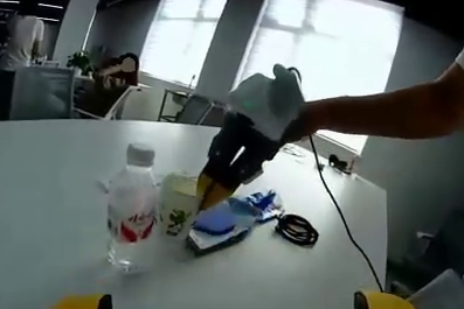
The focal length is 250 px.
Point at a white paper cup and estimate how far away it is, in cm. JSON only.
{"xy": [179, 203], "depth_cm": 31.1}
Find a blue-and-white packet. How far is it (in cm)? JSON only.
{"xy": [229, 218], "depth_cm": 51.5}
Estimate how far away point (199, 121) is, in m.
1.52
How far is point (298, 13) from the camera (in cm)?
236.9
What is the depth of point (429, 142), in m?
1.77
